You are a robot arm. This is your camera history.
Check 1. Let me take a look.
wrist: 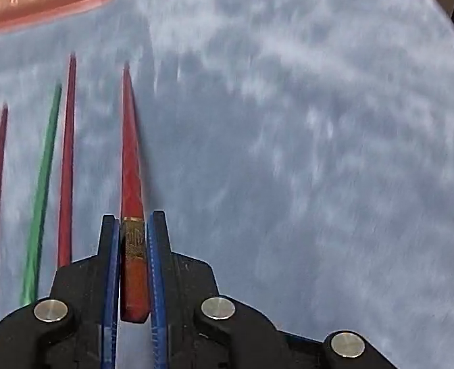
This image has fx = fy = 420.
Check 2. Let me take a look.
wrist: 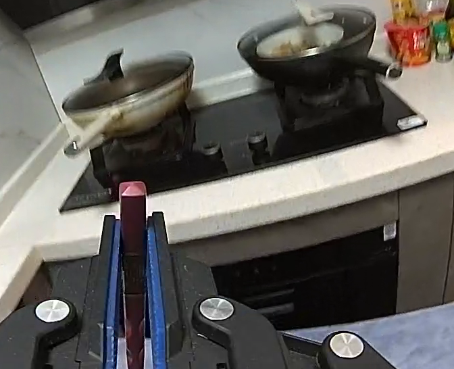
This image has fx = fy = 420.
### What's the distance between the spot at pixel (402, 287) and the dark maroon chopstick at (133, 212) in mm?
About 835 millimeters apart.

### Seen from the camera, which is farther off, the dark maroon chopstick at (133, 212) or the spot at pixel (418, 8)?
The more distant is the spot at pixel (418, 8).

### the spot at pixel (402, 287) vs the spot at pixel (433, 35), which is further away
the spot at pixel (433, 35)

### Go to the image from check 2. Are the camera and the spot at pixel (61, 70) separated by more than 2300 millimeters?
No

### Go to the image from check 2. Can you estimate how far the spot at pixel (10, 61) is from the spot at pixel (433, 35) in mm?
Close to 1144 millimeters.

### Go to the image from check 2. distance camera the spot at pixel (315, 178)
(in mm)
705 millimeters, roughly.

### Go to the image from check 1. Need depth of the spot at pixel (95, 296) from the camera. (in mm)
It's roughly 79 millimeters from the lens.

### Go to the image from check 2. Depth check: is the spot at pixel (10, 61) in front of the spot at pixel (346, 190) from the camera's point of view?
No

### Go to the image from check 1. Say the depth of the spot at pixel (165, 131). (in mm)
I'd estimate 265 millimeters.

